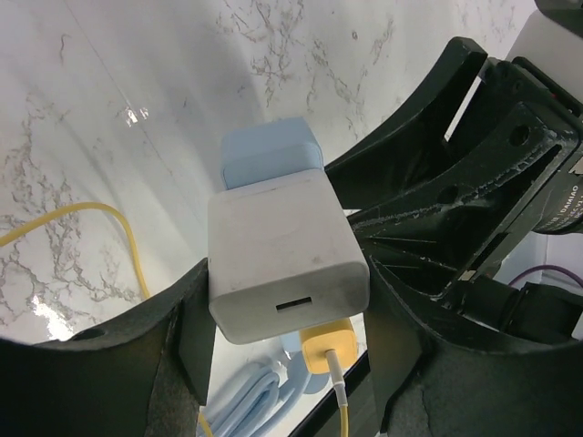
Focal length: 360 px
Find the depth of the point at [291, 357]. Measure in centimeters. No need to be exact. About 32 cm from the camera.
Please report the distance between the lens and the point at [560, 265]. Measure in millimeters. It's 724 mm away.
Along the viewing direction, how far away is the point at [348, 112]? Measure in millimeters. Roughly 287 mm from the viewpoint.
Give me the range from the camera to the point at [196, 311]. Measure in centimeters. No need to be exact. It's roughly 10 cm from the lens.
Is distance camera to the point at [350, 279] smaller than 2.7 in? No
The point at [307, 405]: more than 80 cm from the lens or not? No
